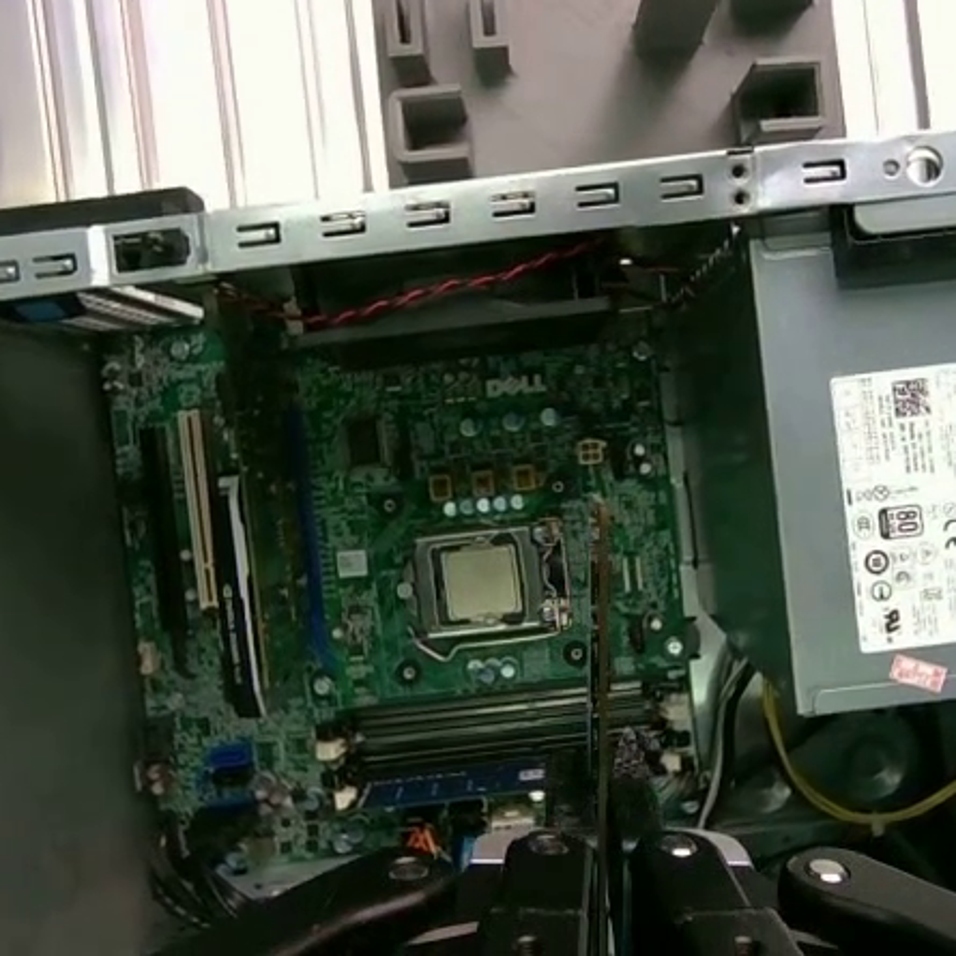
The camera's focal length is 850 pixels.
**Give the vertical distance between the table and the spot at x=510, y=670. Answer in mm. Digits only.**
19

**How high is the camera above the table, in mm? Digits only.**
389

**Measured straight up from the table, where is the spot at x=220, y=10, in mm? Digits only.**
0

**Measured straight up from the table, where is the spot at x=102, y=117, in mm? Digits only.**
0

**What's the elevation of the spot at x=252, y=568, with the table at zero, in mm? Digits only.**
83

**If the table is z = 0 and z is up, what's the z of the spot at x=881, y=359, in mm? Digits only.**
154

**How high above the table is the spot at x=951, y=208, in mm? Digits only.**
167

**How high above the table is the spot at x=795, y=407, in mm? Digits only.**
154

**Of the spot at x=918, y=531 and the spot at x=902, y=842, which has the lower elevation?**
spot at x=902, y=842

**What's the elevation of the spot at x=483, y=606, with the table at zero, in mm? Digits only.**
17

